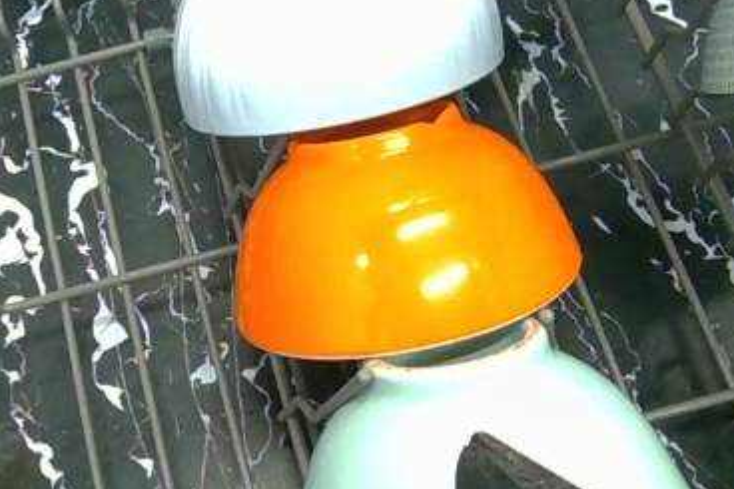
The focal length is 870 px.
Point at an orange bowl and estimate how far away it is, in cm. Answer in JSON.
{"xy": [407, 238], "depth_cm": 24.9}
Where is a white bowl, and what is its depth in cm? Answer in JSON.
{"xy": [336, 18], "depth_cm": 26.1}
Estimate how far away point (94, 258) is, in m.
0.390
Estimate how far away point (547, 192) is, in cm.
27.5
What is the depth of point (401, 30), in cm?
26.2
